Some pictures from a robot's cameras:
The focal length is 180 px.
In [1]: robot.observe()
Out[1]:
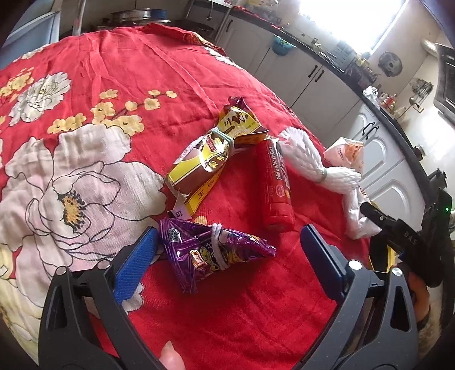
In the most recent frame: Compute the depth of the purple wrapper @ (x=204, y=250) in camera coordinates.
about 4.0 inches
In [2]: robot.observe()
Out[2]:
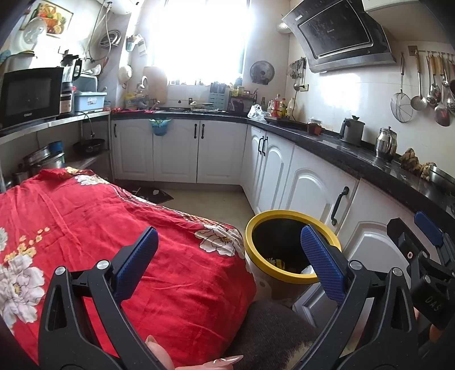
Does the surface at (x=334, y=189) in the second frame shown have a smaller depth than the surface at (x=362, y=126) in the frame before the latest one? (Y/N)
Y
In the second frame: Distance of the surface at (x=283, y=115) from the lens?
about 63.4 inches
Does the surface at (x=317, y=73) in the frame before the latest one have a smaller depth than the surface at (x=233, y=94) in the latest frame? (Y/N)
Y
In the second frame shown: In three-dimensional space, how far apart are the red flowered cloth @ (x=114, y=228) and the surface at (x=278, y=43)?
about 95.5 inches
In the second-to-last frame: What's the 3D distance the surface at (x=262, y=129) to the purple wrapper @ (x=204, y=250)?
about 5.2 inches
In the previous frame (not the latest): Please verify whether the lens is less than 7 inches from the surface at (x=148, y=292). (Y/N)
Y
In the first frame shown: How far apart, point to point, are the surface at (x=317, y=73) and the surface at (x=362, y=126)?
about 21.0 inches
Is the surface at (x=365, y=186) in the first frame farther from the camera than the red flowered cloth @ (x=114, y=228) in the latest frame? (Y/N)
Y
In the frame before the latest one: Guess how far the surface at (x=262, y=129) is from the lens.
about 6.9 inches
